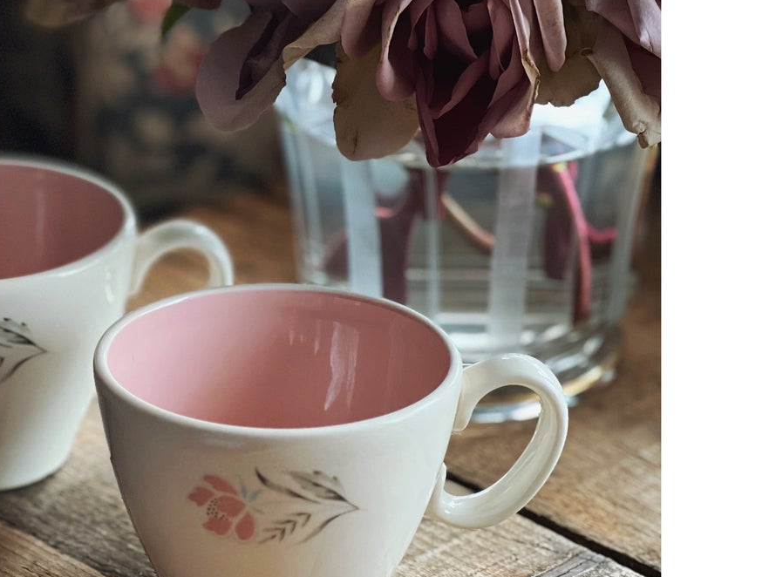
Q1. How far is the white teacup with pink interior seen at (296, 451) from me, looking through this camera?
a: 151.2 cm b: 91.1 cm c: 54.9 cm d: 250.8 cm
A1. c

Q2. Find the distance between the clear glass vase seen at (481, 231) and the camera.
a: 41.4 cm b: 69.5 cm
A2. b

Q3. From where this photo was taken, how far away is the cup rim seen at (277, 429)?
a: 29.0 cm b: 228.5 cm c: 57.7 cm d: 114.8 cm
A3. c

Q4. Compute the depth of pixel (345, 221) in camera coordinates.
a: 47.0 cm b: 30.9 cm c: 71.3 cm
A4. c

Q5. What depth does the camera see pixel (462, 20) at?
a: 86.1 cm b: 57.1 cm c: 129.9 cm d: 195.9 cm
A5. b

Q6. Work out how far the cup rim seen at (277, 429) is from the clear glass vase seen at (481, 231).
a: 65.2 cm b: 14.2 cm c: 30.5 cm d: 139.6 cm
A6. b

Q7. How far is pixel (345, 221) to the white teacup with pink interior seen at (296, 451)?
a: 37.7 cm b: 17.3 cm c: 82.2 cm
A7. b

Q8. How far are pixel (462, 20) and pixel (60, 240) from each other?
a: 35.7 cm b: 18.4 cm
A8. b

